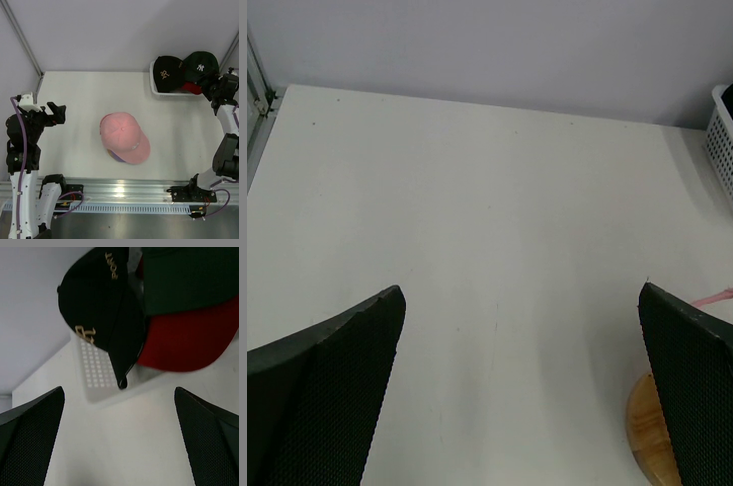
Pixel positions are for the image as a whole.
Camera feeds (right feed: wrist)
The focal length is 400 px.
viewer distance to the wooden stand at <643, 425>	41.2cm
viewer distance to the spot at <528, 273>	51.0cm
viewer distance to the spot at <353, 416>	10.7cm
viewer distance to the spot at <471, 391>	42.4cm
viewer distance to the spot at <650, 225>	58.5cm
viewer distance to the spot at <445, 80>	64.3cm
